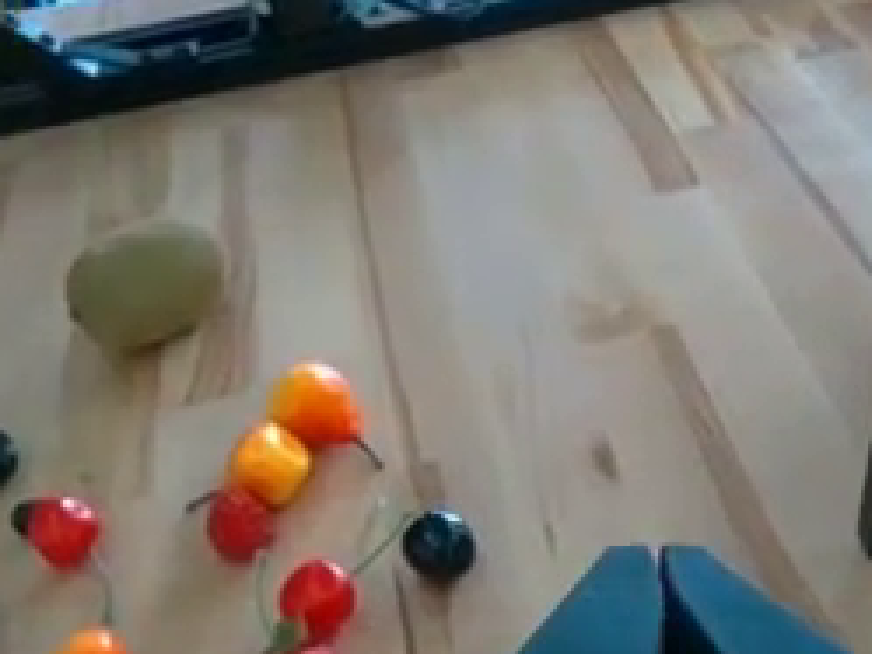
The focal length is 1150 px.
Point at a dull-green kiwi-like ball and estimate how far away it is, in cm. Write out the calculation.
Location: (141, 281)
Endpoints: (67, 311), (223, 259)
Span in pixels = sqrt((223 - 67)^2 + (311 - 259)^2) = 164 px
Physical span: about 6.8 cm
Depth = focal length * physical span / span in pixels = 1150 * 6.8 / 164 = 47.7 cm
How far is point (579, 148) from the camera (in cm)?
59.1
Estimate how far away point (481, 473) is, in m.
0.431
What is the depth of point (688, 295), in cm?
49.5
